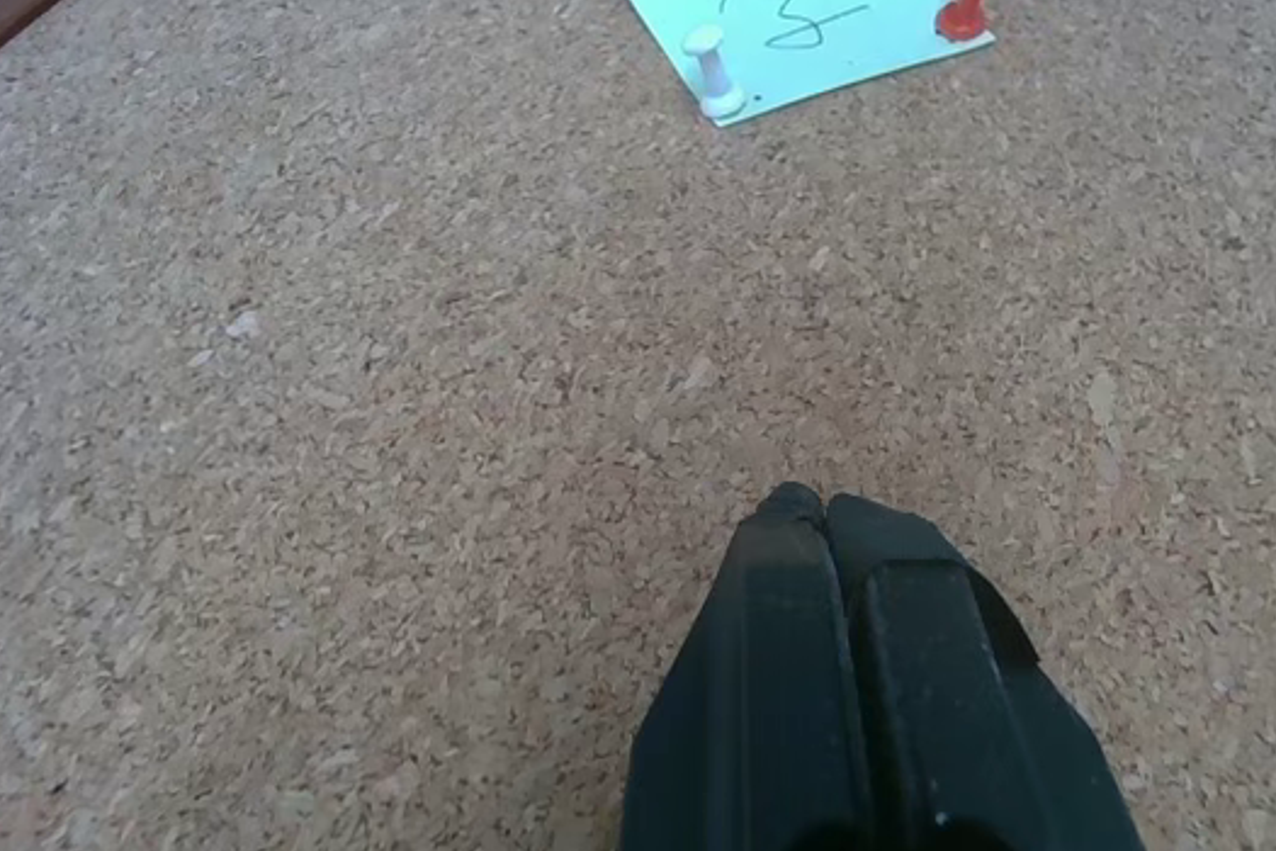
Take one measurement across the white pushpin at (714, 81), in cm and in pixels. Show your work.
True size ≈ 1.3 cm
Opposite edges: (696, 30), (727, 115)
Size in the image = √((727 - 696)² + (115 - 30)²) = 90 px
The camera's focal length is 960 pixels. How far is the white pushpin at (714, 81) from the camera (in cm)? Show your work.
Depth = focal length × true size / size in the image = 960 × 1.3 / 90 = 13.9 cm
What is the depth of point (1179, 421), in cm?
11.4
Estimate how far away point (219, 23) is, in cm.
16.7
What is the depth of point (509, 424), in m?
0.116
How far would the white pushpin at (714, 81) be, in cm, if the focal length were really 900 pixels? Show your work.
Depth = focal length × true size / size in the image = 900 × 1.3 / 90 = 13.0 cm
